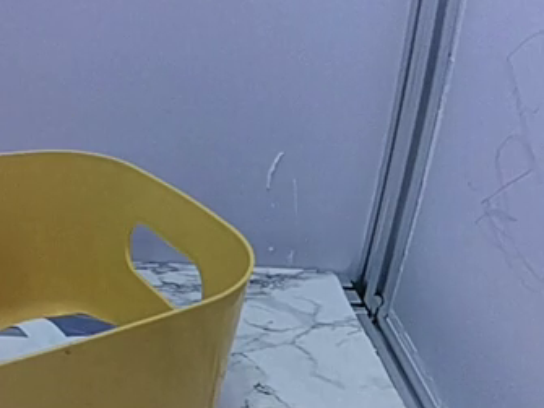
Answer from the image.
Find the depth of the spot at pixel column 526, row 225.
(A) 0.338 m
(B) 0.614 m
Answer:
A
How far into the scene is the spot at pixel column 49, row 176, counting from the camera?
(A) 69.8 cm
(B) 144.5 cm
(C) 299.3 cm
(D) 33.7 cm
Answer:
D
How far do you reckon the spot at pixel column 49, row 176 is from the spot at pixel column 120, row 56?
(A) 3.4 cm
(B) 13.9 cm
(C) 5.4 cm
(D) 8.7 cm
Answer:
B
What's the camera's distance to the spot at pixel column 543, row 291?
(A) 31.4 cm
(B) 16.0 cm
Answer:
A
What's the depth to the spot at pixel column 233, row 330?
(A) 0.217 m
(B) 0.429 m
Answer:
A
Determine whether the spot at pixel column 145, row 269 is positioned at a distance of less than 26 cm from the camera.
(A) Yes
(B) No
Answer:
B
